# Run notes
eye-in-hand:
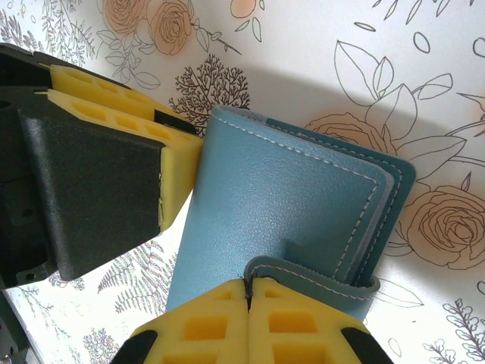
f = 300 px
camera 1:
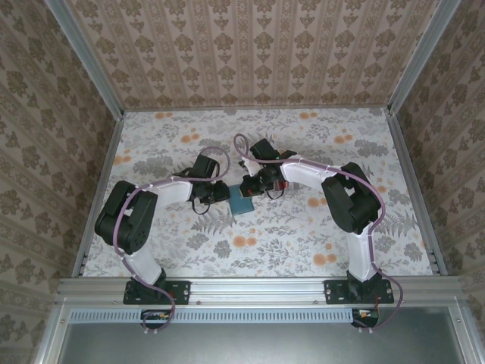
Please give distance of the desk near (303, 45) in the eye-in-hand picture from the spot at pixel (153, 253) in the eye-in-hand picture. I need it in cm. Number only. 13.6
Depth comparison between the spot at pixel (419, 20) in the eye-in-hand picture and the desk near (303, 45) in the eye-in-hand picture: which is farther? desk near (303, 45) in the eye-in-hand picture
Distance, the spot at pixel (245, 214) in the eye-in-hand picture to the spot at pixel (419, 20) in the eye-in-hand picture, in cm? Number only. 8.3
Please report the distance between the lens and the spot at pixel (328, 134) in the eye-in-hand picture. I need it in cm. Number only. 11.1
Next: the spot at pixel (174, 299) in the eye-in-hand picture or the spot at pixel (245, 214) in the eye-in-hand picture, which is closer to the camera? spot at pixel (245, 214) in the eye-in-hand picture
